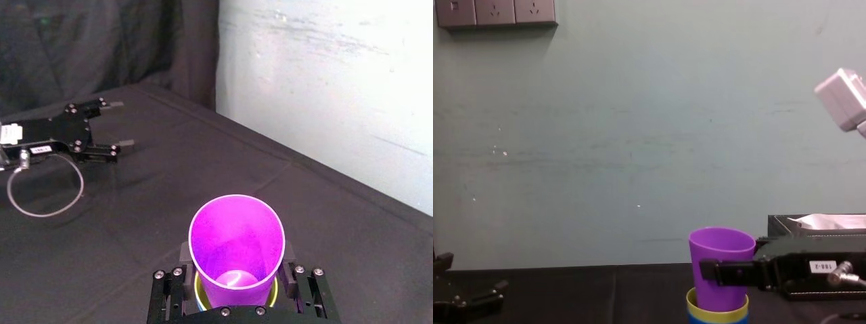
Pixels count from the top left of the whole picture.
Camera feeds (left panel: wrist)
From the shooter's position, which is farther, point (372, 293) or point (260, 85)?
point (260, 85)

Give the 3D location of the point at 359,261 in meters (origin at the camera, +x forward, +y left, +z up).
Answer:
(0.323, -0.171, -0.117)

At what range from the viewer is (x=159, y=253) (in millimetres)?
337

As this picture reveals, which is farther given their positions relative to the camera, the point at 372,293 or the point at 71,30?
the point at 71,30

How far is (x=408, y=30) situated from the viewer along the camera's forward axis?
52.2cm

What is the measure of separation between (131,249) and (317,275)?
26.0 centimetres

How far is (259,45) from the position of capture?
0.807 meters

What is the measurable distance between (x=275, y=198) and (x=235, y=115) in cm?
66.5

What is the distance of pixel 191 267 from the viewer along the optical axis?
15.8 cm

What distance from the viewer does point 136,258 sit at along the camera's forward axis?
330 mm

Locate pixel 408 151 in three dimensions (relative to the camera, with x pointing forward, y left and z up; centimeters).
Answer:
(60.8, -43.5, 3.3)

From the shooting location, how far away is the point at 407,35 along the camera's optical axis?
0.526 meters

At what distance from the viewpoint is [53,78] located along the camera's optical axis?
2.296 feet

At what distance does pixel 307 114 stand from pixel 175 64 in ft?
1.461

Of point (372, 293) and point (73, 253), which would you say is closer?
point (372, 293)

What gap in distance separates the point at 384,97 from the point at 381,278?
45.3 cm

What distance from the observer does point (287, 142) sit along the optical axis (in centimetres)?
88.0
